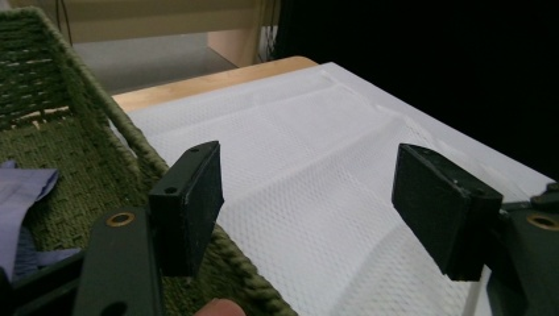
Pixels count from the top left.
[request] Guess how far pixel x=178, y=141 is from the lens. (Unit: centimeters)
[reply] 34.5cm
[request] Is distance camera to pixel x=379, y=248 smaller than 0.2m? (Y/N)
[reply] N
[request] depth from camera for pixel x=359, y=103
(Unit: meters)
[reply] 0.489m
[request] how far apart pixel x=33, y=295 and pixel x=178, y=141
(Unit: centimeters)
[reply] 29.6cm
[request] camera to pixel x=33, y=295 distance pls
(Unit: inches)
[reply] 2.4in
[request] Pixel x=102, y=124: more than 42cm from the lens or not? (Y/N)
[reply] N
